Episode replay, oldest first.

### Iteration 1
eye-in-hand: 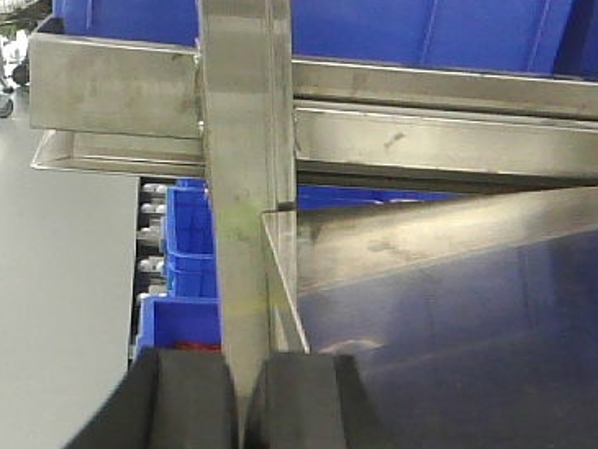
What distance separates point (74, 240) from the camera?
235.2 centimeters

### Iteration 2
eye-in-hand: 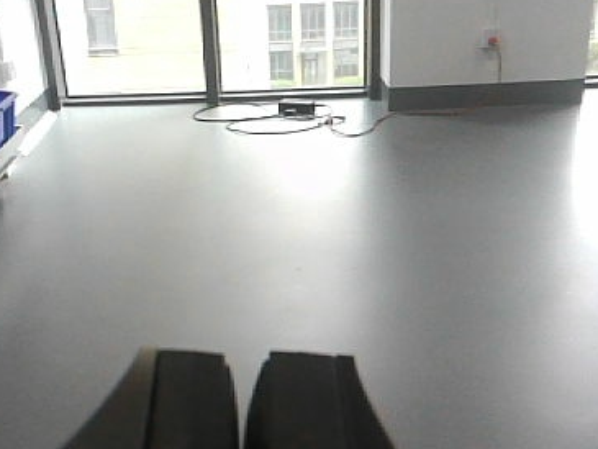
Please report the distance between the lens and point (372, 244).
236.7 centimeters

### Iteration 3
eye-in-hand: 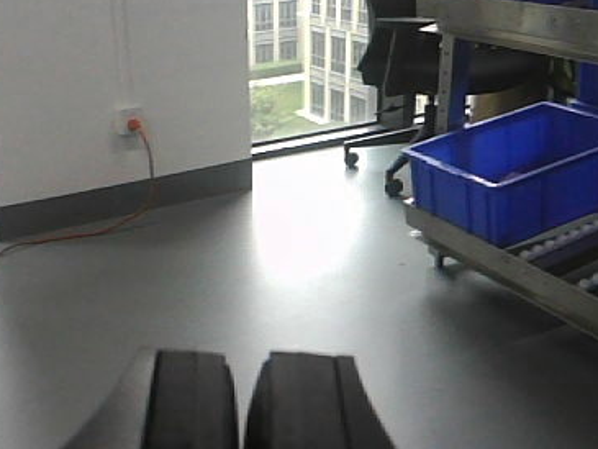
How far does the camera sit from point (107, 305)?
202.3 centimeters
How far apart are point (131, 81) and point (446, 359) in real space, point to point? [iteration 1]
32.1 centimeters
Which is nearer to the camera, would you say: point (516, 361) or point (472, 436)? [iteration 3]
Point (472, 436)
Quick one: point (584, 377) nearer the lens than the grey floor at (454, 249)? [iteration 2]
Yes
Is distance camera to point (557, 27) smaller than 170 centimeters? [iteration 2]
No
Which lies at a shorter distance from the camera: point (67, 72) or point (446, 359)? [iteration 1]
Point (446, 359)
